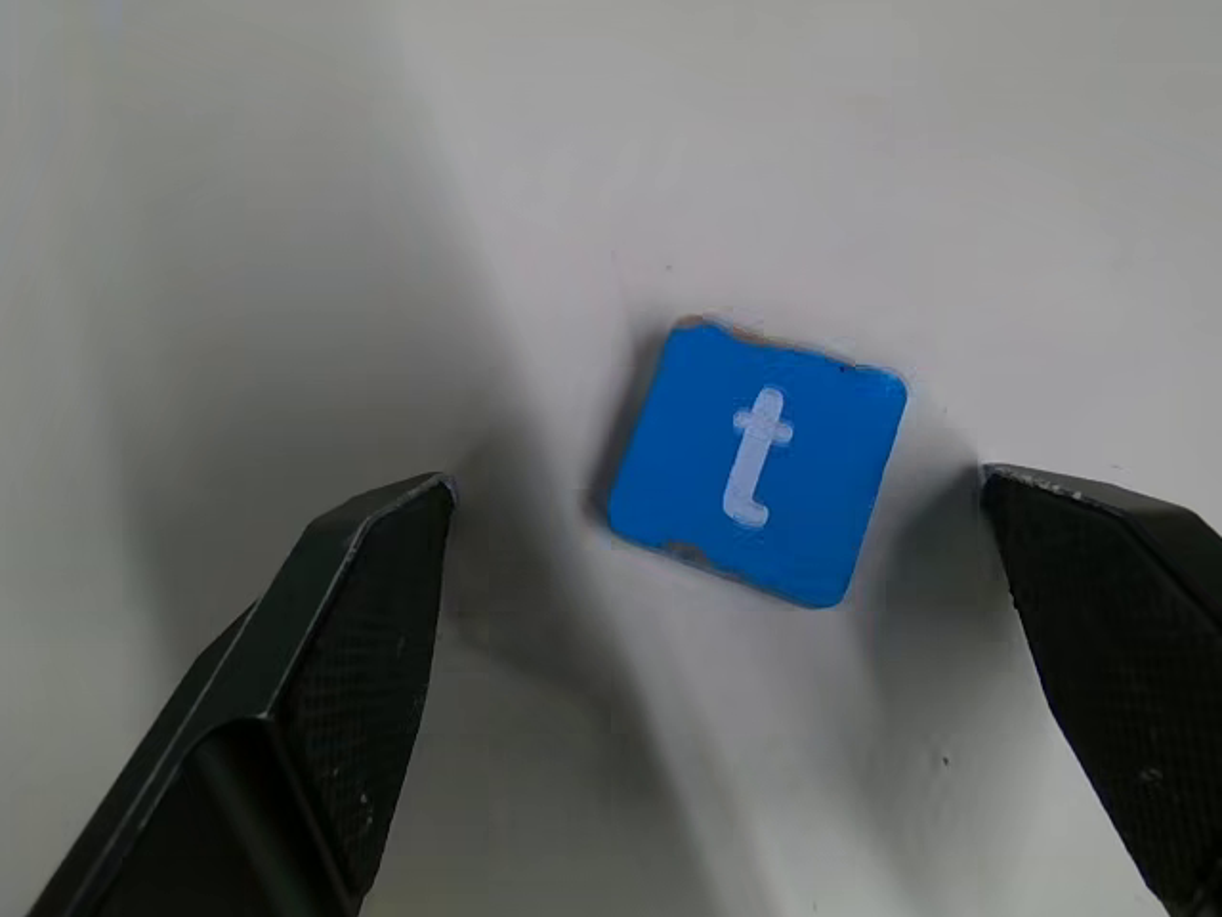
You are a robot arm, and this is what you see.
The blue block at (749,478) sits 99 mm from the camera.
In reality, the blue block at (749,478) is 32 mm wide.
